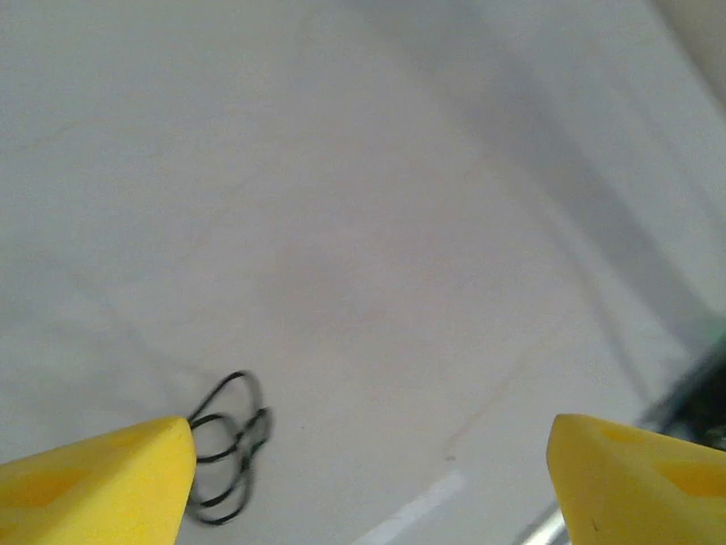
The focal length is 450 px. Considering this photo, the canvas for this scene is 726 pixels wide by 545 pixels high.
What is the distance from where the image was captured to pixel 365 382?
24.7cm

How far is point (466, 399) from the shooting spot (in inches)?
10.60

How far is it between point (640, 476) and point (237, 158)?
9.74 inches

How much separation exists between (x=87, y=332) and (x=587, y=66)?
0.52 m

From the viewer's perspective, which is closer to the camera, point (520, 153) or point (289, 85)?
point (289, 85)

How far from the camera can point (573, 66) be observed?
1.512ft

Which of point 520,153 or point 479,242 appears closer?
point 479,242

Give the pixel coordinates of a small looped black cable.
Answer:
(227, 443)

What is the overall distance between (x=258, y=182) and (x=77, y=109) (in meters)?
0.10

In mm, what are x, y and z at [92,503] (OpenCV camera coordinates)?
(-38, 33, 62)

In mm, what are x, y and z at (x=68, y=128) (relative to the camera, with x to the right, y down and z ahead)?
(-152, -74, 228)

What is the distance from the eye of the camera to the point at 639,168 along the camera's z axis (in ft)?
1.46

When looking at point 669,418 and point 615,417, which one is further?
point 669,418

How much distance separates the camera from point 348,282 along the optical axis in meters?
0.26

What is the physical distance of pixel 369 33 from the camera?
34.7 cm

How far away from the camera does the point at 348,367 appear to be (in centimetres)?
24.6

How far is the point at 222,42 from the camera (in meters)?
0.29

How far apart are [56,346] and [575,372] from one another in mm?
311
